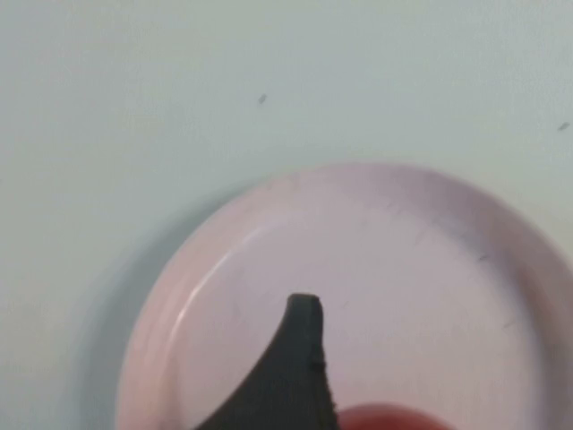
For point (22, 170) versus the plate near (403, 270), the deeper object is point (22, 170).
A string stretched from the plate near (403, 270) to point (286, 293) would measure 5.5 cm.
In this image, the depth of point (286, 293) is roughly 24.7 cm.
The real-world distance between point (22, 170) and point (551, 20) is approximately 31.0 cm.
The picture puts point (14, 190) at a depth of 28.8 cm.
